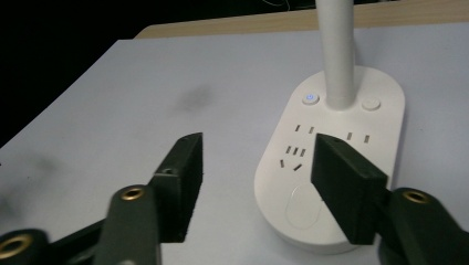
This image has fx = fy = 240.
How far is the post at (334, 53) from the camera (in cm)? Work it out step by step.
Physical span ≈ 2.2 cm
Edges: (323, 54), (354, 53)
Span in the image = √((354 − 323)² + (54 − 53)²) = 31 px
Depth = focal length × physical span ÷ span in the image = 240 × 2.2 ÷ 31 = 17.0 cm
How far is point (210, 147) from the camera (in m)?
0.284
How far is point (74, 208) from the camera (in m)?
0.310
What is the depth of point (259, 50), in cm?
36.4
